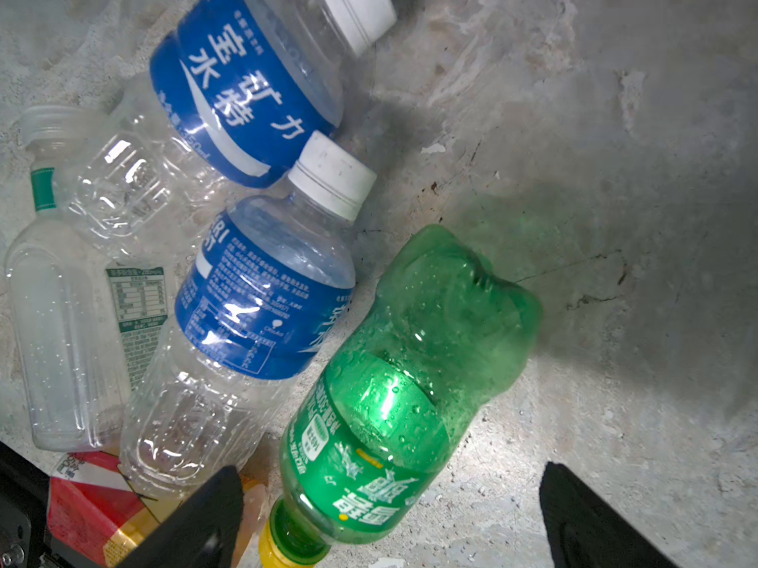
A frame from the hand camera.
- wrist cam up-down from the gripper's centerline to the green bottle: Up by 0.5 inches.
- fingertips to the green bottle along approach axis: 1.0 inches.
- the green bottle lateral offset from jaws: Right by 0.3 inches.
